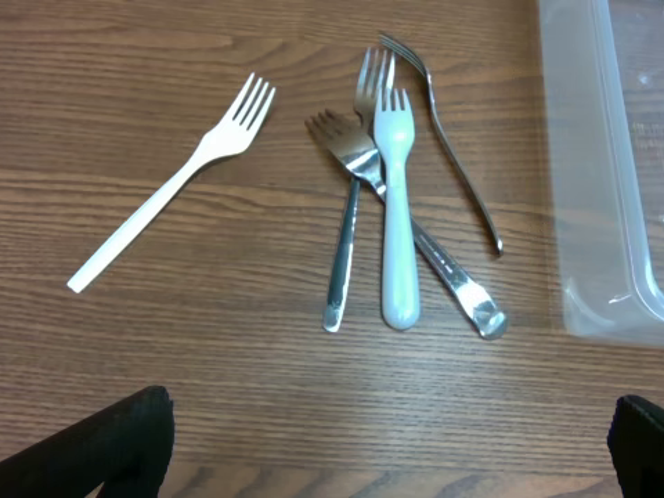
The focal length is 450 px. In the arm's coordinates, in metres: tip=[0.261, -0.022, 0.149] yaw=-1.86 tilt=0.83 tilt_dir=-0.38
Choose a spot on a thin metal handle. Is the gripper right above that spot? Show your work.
Thin metal handle: at (339, 284)
Where the gripper would land: (361, 417)
Error right in the image ≈ -0.016 m
Error up in the image ≈ 0.075 m
Image right, in the arm's axes = (cos(yaw), sin(yaw)) = (cos(-1.86), sin(-1.86)) = (-0.285, -0.958)
Image up, in the arm's axes = (-sin(yaw), cos(yaw)) = (0.958, -0.285)
Move = error right * image right + error up * image up = -0.016 * (-0.285, -0.958) + 0.075 * (0.958, -0.285) = (0.076, -0.006) m
Target = tip + move = (0.261, -0.022) + (0.076, -0.006) = (0.337, -0.028) m
Distance to move = sqrt(0.076^2 + (-0.006)^2) = 0.076 m
Lined up (within 0.02 m)? 0.076 >= 0.02, so no
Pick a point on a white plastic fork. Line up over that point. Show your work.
White plastic fork: at (394, 122)
Where the gripper would land: (361, 417)
Error right in the image ≈ 0.013 m
Error up in the image ≈ 0.176 m
Image right, in the arm's axes = (cos(yaw), sin(yaw)) = (cos(-1.86), sin(-1.86)) = (-0.285, -0.958)
Image up, in the arm's axes = (-sin(yaw), cos(yaw)) = (0.958, -0.285)
Move = error right * image right + error up * image up = 0.013 * (-0.285, -0.958) + 0.176 * (0.958, -0.285) = (0.165, -0.063) m
Target = tip + move = (0.261, -0.022) + (0.165, -0.063) = (0.426, -0.085) m
Distance to move = sqrt(0.165^2 + (-0.063)^2) = 0.177 m
Already lined up (within 0.02 m)? 0.177 >= 0.02, so no
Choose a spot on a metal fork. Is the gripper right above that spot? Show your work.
Metal fork: at (388, 40)
Where the gripper would land: (361, 417)
Error right in the image ≈ 0.010 m
Error up in the image ≈ 0.265 m
Image right, in the arm's axes = (cos(yaw), sin(yaw)) = (cos(-1.86), sin(-1.86)) = (-0.285, -0.958)
Image up, in the arm's axes = (-sin(yaw), cos(yaw)) = (0.958, -0.285)
Move = error right * image right + error up * image up = 0.010 * (-0.285, -0.958) + 0.265 * (0.958, -0.285) = (0.251, -0.085) m
Target = tip + move = (0.261, -0.022) + (0.251, -0.085) = (0.512, -0.107) m
Distance to move = sqrt(0.251^2 + (-0.085)^2) = 0.265 m
Lined up (within 0.02 m)? 0.265 >= 0.02, so no
